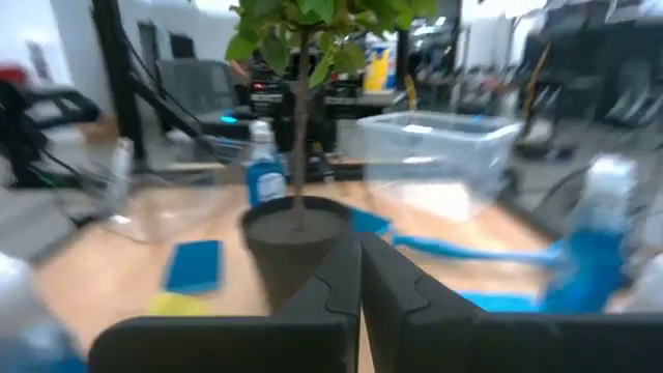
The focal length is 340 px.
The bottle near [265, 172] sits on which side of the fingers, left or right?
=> left
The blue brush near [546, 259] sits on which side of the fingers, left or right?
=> right
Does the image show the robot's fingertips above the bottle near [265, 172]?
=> no
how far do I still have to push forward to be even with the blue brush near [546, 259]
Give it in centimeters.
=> 25.9 cm
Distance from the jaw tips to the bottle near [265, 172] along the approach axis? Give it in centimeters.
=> 39.9 cm
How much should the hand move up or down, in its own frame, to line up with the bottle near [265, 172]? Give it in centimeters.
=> down 10.4 cm
